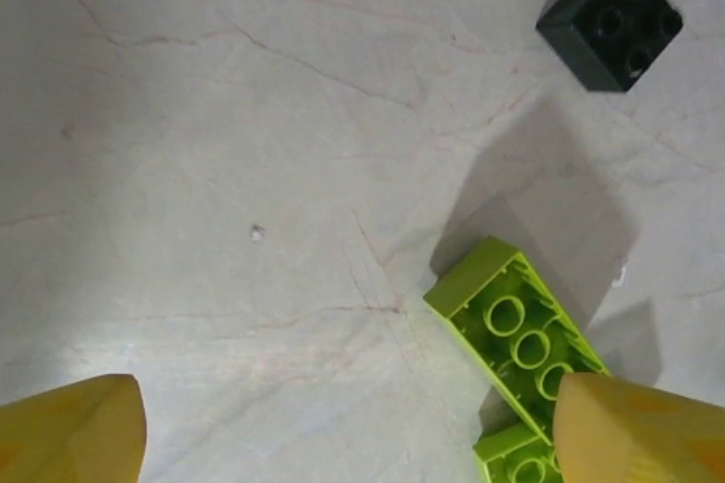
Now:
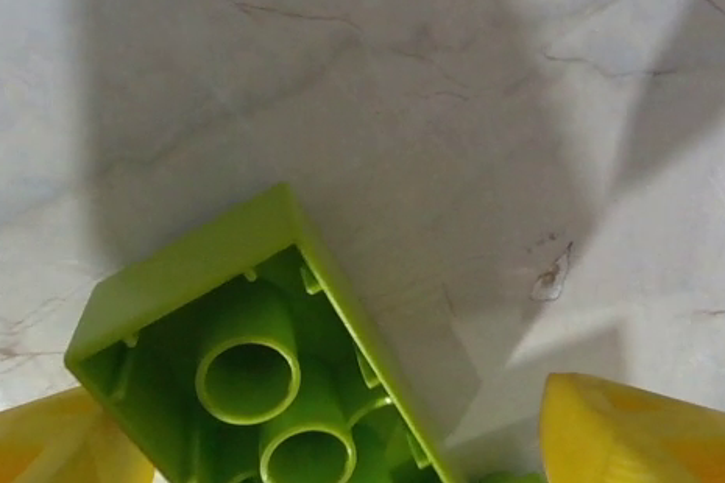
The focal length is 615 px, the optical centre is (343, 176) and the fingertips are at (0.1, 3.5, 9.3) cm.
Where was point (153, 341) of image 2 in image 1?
[469, 299]
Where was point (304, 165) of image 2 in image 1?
[522, 222]
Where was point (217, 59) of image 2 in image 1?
[493, 178]
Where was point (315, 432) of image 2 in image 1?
[532, 333]
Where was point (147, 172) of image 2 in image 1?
[463, 223]
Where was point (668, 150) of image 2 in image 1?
[665, 216]
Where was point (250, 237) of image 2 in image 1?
[502, 253]
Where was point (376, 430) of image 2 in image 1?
[555, 329]
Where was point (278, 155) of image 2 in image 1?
[512, 217]
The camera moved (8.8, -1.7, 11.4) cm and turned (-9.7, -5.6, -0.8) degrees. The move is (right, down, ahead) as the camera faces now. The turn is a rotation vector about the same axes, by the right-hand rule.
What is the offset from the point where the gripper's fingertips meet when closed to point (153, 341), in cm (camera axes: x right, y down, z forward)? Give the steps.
Match in image 1: (469, 299)
Lens distortion: small
With the camera's turn undone = (469, 299) rotated by (9.7, 5.6, 0.8) degrees = (529, 197)
Parallax in x = 529 - 153 = 376 px
Pixels from centre = 529 - 343 = 186 px
Depth = (focal length * move right - pixels from centre * move ahead) / parallax = (615 * 8.8 - 186 * 11.4) / 376 = (5412 - 2120.4) / 376 = 3291.6 / 376 = 8.8 cm
Right of the camera = (x - centre x) * depth / focal length = (153 - 343) * 8.8 / 615 = -2.7 cm
Down from the camera = (y - centre y) * depth / focal length = (341 - 176) * 8.8 / 615 = 2.4 cm
Offset = (right, down, depth) - fingertips = (-2.7, 2.4, 8.8) - (0.1, 3.5, 9.3) = (-2.8, -1.1, -0.5) cm
Between the fingers? maybe
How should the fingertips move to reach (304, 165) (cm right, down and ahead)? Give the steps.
Match in image 1: (522, 222)
Lens distortion: small
With the camera's turn undone = (522, 222) rotated by (9.7, 5.6, 0.8) degrees = (590, 120)
Parallax in x = 590 - 304 = 286 px
Pixels from centre = 590 - 343 = 247 px
Depth = (focal length * move right - pixels from centre * move ahead) / parallax = (615 * 8.8 - 247 * 11.4) / 286 = (5412 - 2815.8) / 286 = 2596.2 / 286 = 9.1 cm
Right of the camera = (x - centre x) * depth / focal length = (304 - 343) * 9.1 / 615 = -0.6 cm
Down from the camera = (y - centre y) * depth / focal length = (165 - 176) * 9.1 / 615 = -0.2 cm
Offset = (right, down, depth) - fingertips = (-0.6, -0.2, 9.1) - (0.1, 3.5, 9.3) = (-0.7, -3.7, -0.2) cm
Between the fingers? no
